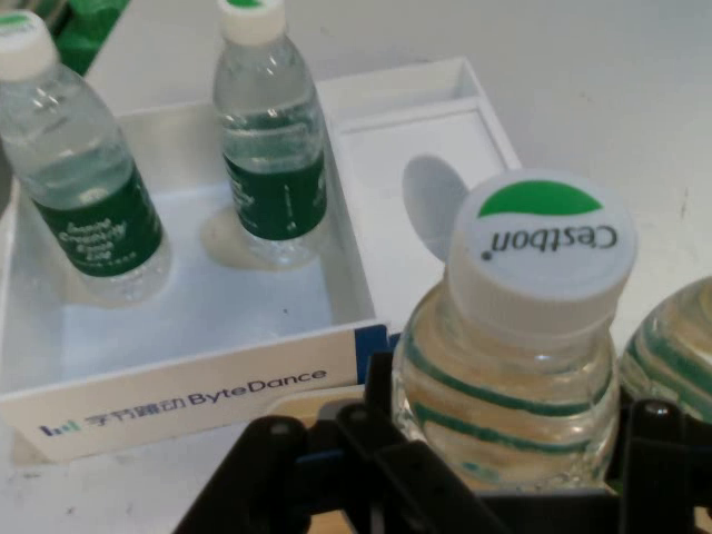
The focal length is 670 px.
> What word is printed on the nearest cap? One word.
Cestbon
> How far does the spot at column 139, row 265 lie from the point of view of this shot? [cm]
41.3 cm
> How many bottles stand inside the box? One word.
Two
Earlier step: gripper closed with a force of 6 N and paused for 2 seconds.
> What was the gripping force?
6 N
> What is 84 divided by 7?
84 divided by 7 is 12.
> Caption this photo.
A black gripper is around a clear bottle beside an open white box.
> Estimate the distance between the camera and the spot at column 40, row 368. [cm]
38.0 cm
